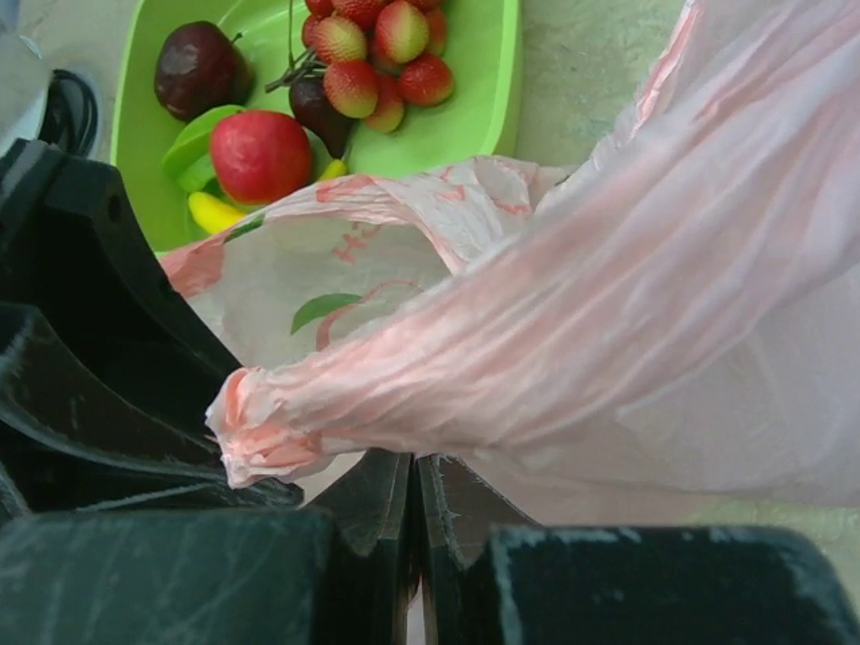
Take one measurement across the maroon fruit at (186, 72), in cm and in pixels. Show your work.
Physical size ≈ 8.2 cm
Edge pixels: (153, 84), (242, 53)
Size in pixels = √((242 − 153)² + (84 − 53)²) = 94 px
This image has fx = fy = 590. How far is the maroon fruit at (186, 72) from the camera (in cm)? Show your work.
Depth = focal length × physical size / size in pixels = 590 × 8.2 / 94 = 51.5 cm
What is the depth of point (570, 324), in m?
0.13
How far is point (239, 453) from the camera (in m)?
0.13
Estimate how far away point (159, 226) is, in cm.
50.3
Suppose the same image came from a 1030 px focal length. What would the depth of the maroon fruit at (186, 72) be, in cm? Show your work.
Depth = focal length × physical size / size in pixels = 1030 × 8.2 / 94 = 89.9 cm
